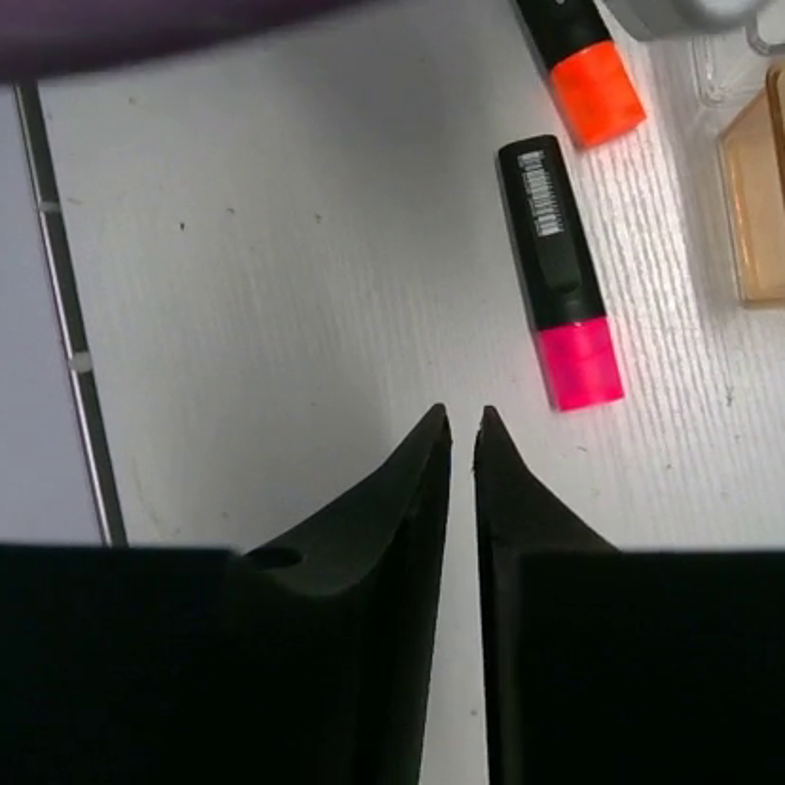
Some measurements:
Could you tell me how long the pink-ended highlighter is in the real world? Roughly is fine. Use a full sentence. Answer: Lengthwise, the pink-ended highlighter comes in at around 0.10 metres.
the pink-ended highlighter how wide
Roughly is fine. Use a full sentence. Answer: A grasp on the pink-ended highlighter requires a jaw opening of about 0.03 metres.
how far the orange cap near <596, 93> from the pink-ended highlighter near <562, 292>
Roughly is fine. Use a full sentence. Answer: Measured in 3D, the distance from the orange cap near <596, 93> to the pink-ended highlighter near <562, 292> is 0.08 metres.
